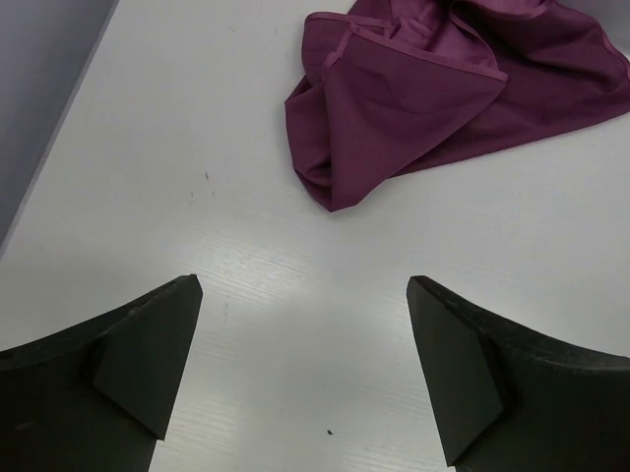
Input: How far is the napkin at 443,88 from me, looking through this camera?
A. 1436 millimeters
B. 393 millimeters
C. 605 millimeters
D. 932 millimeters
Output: B.
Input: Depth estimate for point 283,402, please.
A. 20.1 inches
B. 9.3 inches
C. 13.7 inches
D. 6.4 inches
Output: C.
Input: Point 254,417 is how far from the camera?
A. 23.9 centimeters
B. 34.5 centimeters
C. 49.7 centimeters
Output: B.
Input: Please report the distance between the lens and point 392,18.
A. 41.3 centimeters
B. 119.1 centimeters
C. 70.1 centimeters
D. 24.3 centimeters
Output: A.
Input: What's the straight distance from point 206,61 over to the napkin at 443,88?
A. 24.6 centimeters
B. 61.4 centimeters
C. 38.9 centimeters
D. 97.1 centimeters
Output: A.
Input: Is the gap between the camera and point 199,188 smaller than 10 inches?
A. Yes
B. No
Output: B.
